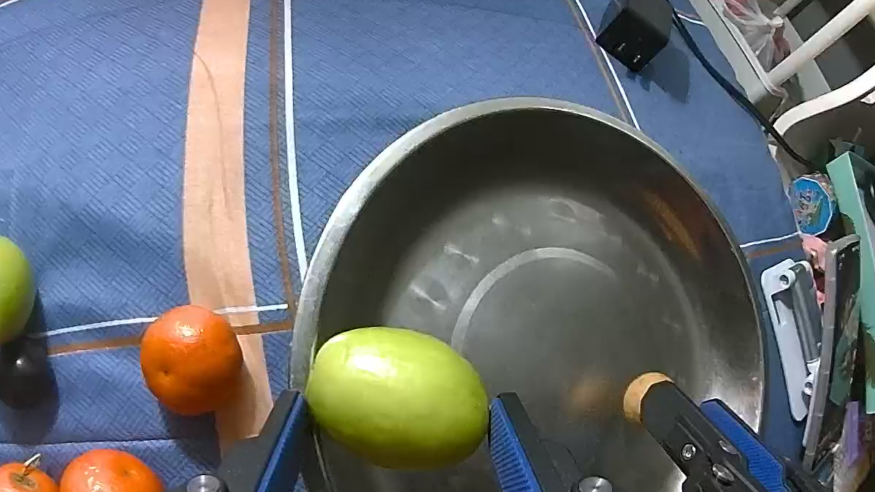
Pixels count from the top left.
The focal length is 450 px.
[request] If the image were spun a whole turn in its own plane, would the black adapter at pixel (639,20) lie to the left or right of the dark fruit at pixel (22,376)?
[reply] Right.
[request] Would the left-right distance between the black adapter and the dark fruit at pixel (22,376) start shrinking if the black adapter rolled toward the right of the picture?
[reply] No.
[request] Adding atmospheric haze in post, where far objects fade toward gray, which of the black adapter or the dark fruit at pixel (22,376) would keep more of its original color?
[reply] The dark fruit.
